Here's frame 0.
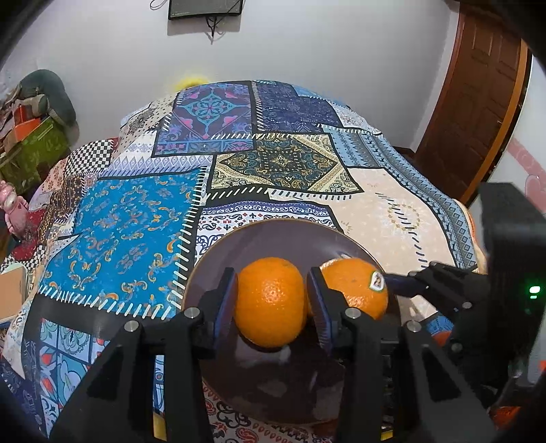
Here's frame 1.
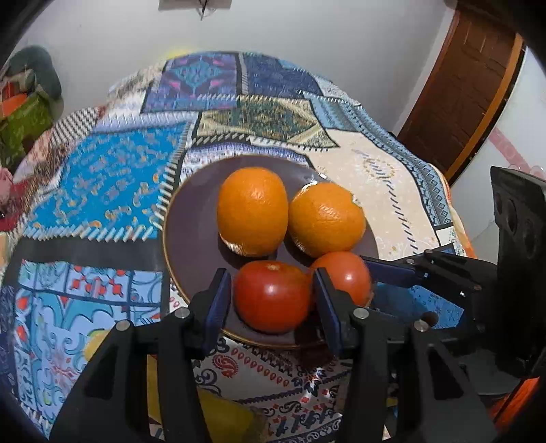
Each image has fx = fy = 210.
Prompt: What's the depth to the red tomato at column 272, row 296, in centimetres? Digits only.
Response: 10.3

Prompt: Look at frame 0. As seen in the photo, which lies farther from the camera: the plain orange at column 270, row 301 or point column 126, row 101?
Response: point column 126, row 101

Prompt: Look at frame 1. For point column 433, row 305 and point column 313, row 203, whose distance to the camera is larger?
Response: point column 433, row 305

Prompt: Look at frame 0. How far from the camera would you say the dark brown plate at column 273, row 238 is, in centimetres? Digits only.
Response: 20.7

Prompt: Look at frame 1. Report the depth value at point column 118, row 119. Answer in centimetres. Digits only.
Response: 28.5

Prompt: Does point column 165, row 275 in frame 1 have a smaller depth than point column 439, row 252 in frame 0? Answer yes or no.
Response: yes

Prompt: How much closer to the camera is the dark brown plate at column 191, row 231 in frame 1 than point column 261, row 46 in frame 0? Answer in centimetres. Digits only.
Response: 75.8

